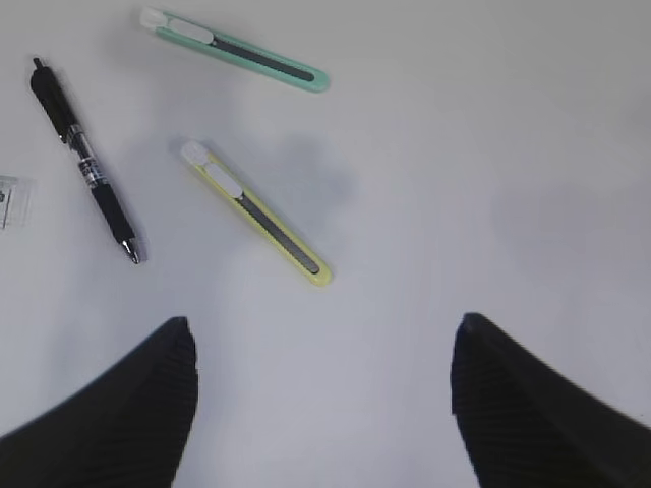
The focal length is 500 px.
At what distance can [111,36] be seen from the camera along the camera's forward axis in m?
0.336

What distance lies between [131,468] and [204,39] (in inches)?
11.87

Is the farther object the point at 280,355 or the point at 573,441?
the point at 280,355

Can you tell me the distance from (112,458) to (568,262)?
0.346 m

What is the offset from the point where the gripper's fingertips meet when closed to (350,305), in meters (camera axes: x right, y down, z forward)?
(0.016, 0.029, 0.212)

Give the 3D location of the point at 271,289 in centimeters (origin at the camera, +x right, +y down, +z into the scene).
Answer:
(-3.7, 4.2, 32.8)

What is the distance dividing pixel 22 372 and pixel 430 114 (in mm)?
312

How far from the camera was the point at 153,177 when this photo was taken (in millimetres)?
327

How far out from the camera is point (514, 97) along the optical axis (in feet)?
1.199

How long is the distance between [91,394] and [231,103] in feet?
0.922

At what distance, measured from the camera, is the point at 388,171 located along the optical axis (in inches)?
13.68

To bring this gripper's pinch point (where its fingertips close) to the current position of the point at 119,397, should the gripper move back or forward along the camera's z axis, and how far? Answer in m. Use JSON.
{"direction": "back", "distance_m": 0.039}

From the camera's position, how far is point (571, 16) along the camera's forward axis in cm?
37.9

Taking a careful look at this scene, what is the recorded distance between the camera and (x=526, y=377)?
0.287ft

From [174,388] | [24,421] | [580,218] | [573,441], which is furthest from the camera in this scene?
[580,218]

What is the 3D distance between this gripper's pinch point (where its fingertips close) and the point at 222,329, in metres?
0.215

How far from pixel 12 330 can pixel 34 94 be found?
0.493ft

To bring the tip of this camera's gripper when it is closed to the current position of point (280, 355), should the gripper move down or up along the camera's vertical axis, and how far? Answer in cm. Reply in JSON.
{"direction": "down", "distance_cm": 5.9}

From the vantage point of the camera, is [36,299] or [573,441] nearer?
[573,441]

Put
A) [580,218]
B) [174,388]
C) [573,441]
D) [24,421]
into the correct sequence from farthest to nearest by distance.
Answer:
1. [580,218]
2. [24,421]
3. [174,388]
4. [573,441]

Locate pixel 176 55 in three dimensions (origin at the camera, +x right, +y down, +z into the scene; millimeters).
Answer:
(-102, -114, 339)

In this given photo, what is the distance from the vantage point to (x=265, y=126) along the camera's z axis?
0.341 meters

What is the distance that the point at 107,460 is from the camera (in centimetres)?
7.2

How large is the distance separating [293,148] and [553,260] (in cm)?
19.9

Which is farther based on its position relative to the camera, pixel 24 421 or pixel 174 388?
pixel 24 421

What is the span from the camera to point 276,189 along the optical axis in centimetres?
33.6

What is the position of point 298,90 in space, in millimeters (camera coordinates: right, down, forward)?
(-20, -93, 347)
